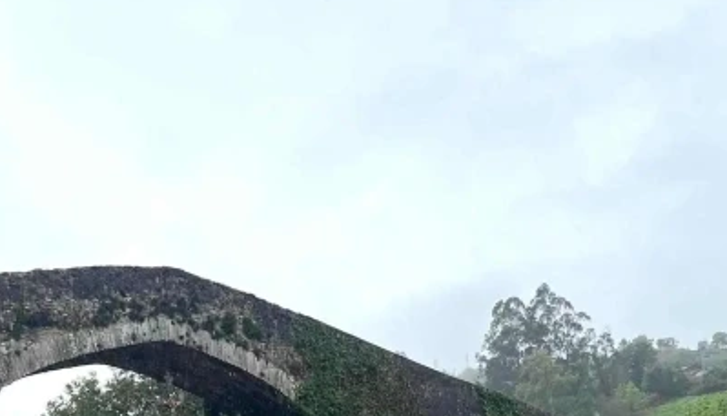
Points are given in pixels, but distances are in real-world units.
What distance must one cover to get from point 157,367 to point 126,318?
1.44 m

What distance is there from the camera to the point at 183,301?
13826 millimetres

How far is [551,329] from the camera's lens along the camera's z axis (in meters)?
64.9

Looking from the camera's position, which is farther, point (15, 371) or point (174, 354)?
point (174, 354)

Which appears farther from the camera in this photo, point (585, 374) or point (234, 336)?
point (585, 374)

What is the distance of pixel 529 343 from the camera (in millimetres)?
65148

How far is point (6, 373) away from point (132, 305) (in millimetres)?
1961

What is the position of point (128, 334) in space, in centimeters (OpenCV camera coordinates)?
(-286, 155, 1300)

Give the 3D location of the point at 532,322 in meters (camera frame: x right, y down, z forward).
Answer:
(10.49, 7.06, 65.61)

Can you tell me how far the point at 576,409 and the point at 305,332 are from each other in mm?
39380

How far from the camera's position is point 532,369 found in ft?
182

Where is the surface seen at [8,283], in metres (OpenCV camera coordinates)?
(-3.98, 0.85, 11.99)

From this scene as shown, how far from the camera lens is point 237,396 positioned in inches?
599

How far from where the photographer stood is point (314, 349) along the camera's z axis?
15684 mm

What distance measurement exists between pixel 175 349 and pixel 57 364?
184cm

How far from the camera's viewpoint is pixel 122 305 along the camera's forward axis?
1307 centimetres

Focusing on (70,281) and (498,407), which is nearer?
(70,281)

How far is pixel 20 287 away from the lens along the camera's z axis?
12.1 meters

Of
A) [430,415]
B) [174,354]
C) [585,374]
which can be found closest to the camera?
[174,354]

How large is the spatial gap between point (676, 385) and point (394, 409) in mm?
46372

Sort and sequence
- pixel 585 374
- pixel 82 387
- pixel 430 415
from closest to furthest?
pixel 430 415 → pixel 82 387 → pixel 585 374

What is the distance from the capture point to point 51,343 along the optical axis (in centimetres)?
1216

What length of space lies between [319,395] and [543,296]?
171 ft
